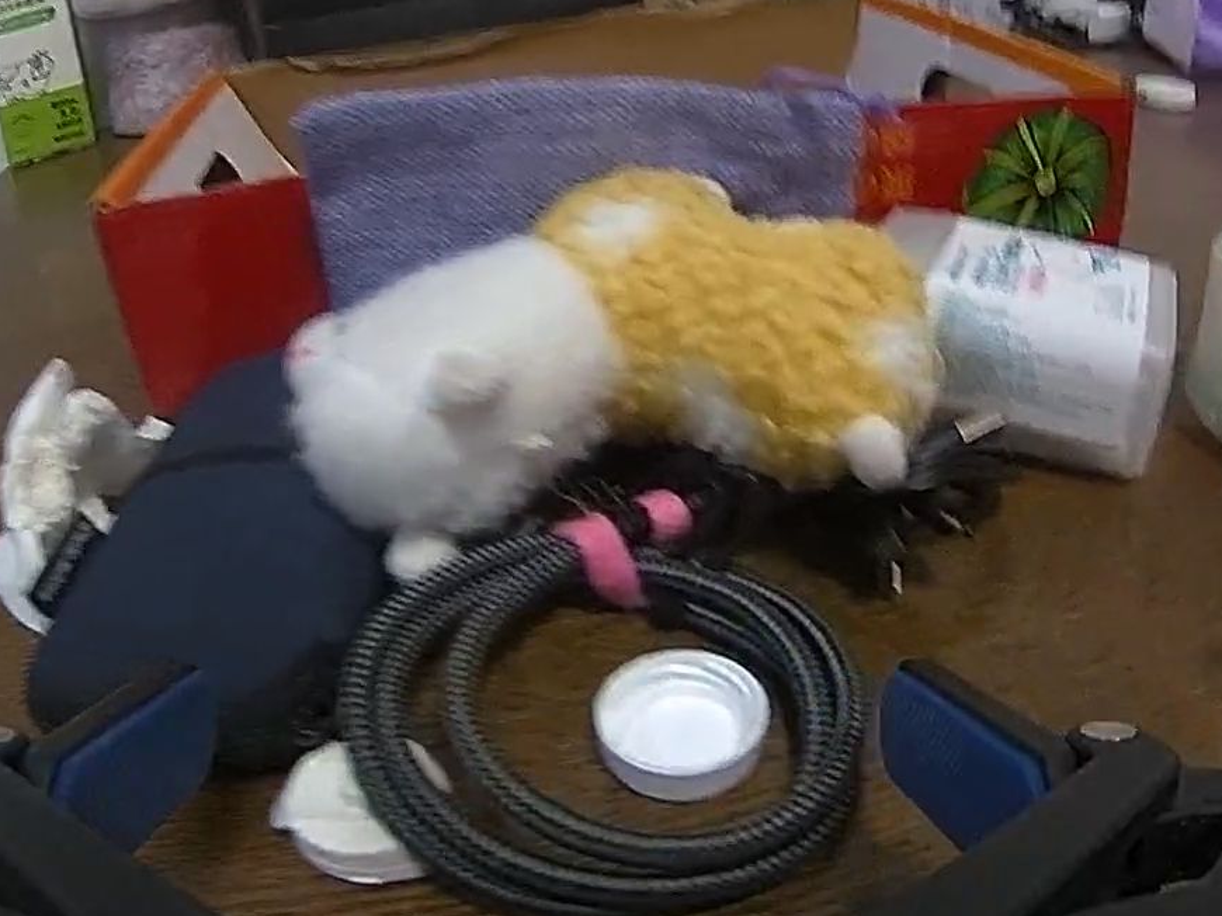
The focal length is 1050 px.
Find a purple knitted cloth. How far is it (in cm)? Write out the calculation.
Location: (420, 172)
Endpoints: (312, 206), (861, 108)
Size in pixels = sqrt((861 - 312)^2 + (206 - 108)^2) = 558 px
Actual size: about 14.3 cm
Distance from the camera = focal length * actual size / size in pixels = 1050 * 14.3 / 558 = 26.9 cm
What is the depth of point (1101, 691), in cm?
17.9
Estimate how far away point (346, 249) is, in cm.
27.4
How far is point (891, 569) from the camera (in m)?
0.209
